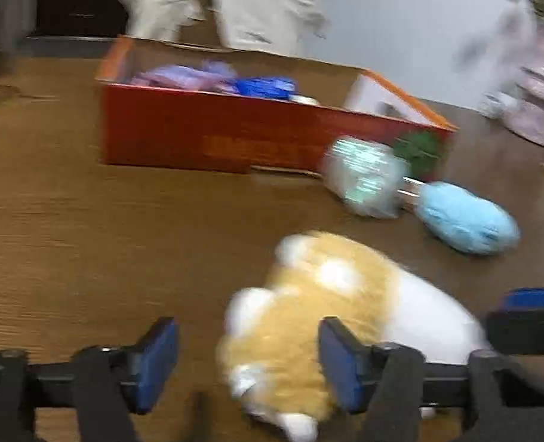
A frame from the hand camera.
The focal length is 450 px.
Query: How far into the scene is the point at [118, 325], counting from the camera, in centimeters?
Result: About 21.3 cm.
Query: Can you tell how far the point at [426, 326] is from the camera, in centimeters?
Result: About 19.2 cm.
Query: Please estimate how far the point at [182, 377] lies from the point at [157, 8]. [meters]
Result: About 1.115 m.
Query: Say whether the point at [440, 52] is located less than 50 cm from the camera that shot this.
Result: No.
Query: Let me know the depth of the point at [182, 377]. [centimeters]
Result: About 19.6 cm.
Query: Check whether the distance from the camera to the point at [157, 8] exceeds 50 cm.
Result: Yes.
